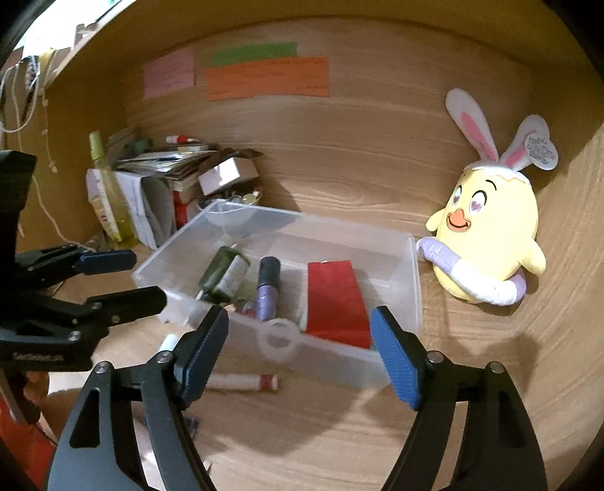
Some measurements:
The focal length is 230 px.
<question>Measure how much further back the point at (107, 187) is relative to the point at (286, 401). (in meters)</question>
<answer>Approx. 0.095 meters.</answer>
<question>How far from the point at (150, 213) is the point at (116, 287)? (in meters)</question>
<answer>Approx. 0.127 meters.</answer>
<question>Do you think the point at (361, 123) or the point at (203, 335) is closer to the camera?</question>
<answer>The point at (203, 335).</answer>
<question>From where this photo was taken, how far away is the point at (116, 287)? (in meters)</question>
<answer>Approx. 0.272 meters.</answer>
<question>how about the point at (219, 230), is it farther than 0.1 meters from the camera</question>
<answer>Yes.</answer>
